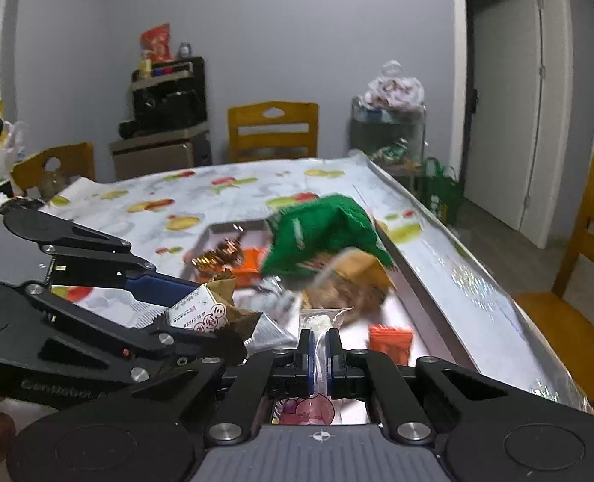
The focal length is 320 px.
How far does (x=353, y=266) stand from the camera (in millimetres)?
236

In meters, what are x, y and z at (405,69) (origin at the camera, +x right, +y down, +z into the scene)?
(0.534, -0.885, 1.397)

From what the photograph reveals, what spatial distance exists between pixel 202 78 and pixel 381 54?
882 mm

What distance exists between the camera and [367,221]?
0.935ft

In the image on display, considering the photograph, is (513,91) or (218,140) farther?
(513,91)

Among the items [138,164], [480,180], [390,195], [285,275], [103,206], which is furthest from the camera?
[480,180]

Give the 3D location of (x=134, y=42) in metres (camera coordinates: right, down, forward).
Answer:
(-0.898, -1.080, 1.326)

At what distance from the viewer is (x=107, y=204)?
2.039 feet

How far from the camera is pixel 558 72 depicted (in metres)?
1.36

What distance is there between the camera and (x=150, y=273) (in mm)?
185

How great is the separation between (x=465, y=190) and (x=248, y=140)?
7.265 feet

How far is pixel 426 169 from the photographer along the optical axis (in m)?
1.54

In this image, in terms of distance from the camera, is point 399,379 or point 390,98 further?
point 390,98

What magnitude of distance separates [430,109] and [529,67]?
1.12 meters

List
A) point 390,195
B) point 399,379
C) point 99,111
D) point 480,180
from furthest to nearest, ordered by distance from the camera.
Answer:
point 480,180, point 99,111, point 390,195, point 399,379

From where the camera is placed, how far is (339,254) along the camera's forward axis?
254mm

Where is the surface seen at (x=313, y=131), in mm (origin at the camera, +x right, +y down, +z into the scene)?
(70, -491, 1384)

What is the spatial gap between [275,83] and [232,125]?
310 mm

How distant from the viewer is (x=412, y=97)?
124.7 cm

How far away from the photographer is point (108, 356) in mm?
102

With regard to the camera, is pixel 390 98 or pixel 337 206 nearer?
pixel 337 206

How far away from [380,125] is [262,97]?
590 mm

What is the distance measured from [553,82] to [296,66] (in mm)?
1728
